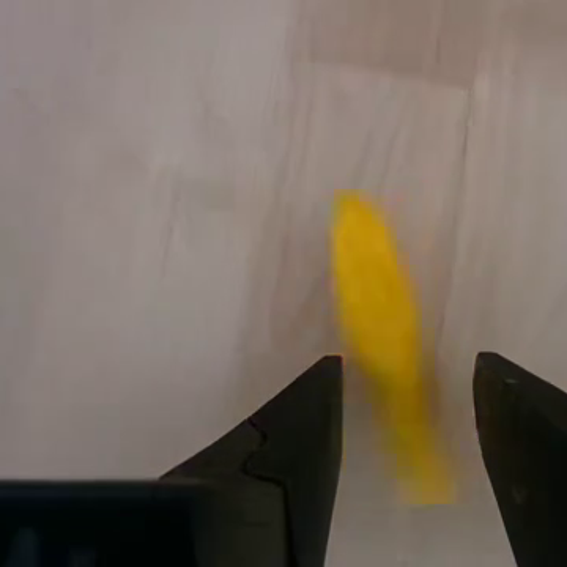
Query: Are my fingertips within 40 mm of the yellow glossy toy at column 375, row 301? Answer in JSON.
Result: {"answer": true}
